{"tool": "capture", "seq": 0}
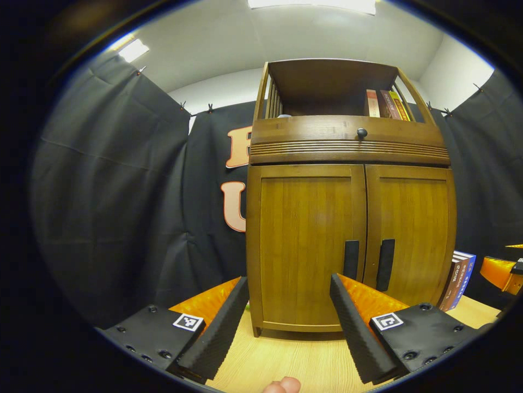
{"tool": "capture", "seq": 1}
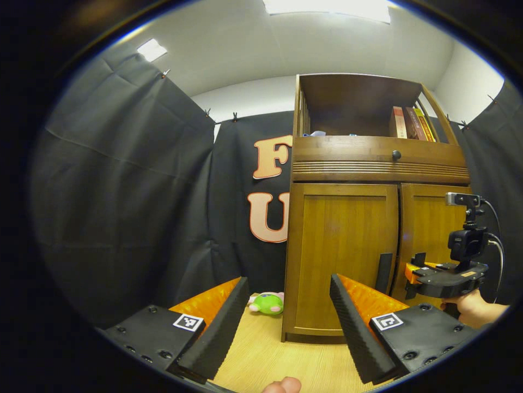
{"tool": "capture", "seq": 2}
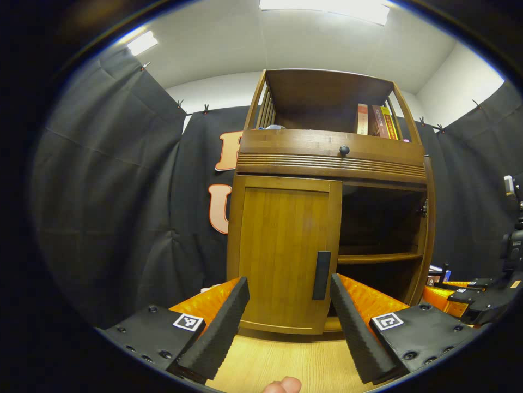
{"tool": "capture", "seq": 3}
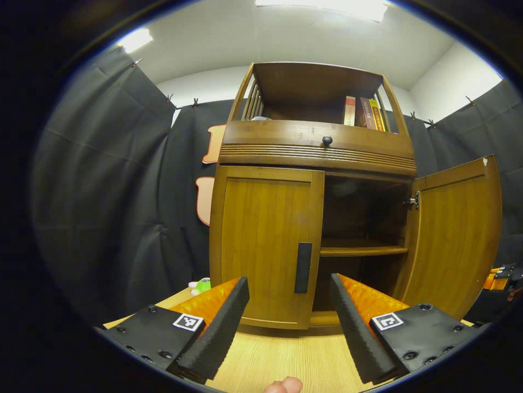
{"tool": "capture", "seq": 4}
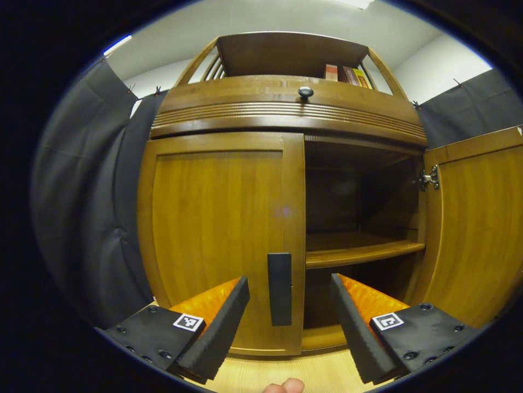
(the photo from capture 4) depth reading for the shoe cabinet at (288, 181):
24.9cm
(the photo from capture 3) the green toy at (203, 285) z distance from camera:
65.0cm
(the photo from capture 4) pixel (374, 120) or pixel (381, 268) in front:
pixel (374, 120)
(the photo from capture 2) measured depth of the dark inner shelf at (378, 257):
36.8cm
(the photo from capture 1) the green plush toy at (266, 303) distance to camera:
61.4cm
